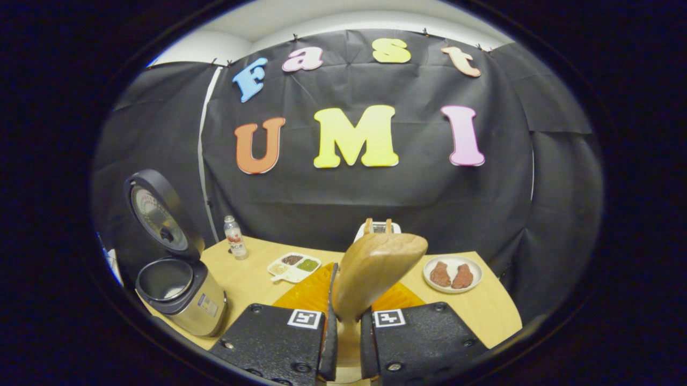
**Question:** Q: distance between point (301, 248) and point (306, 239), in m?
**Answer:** 0.097 m

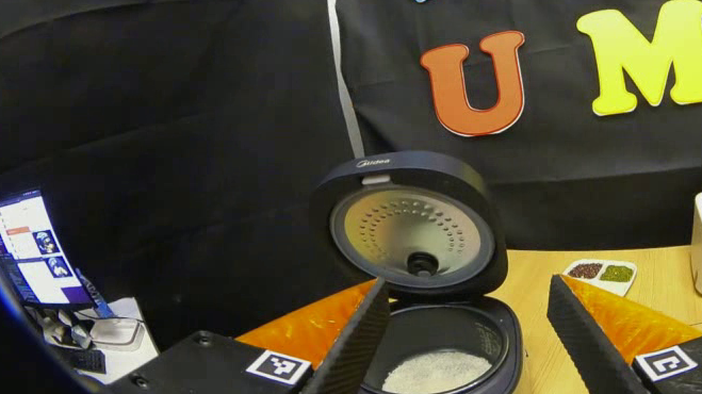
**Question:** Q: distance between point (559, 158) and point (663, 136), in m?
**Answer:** 0.255 m

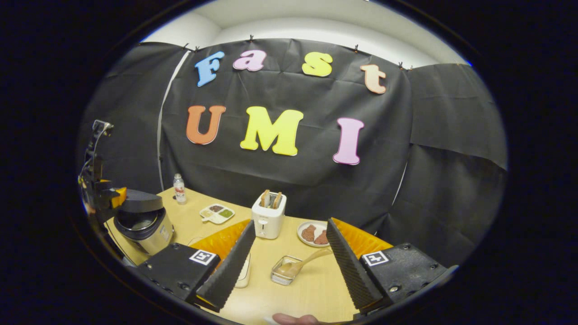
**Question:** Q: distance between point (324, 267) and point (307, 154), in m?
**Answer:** 0.679 m

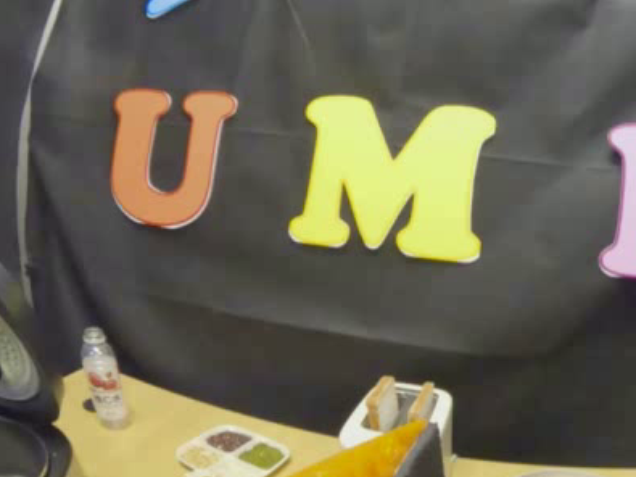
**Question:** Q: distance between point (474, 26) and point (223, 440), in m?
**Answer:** 0.969 m

